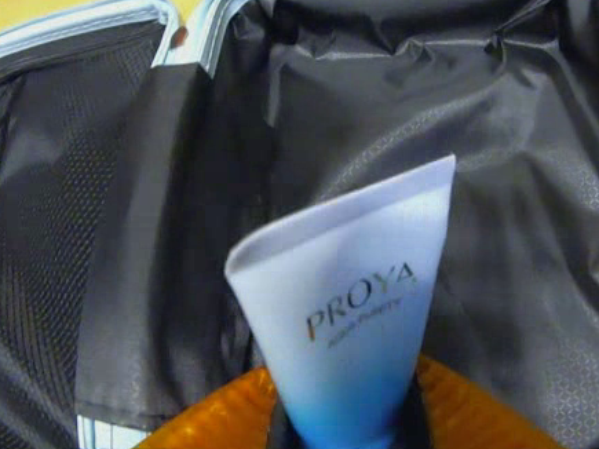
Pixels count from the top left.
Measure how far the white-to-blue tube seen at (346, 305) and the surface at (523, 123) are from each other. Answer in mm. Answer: ~162 mm
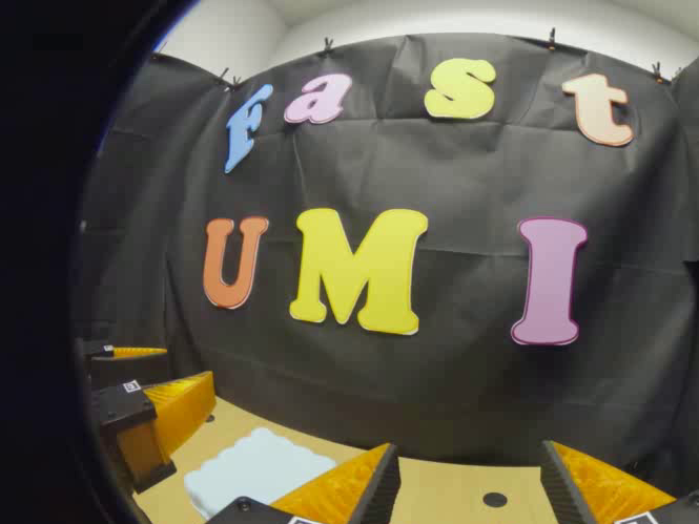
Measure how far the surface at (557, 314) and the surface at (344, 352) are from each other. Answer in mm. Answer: ~533 mm
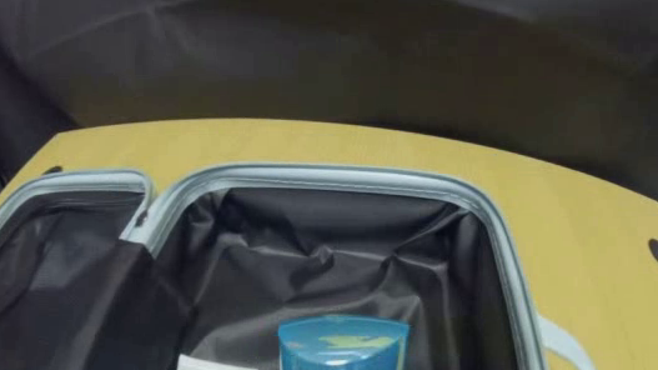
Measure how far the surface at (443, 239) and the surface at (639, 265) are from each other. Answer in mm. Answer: ~249 mm
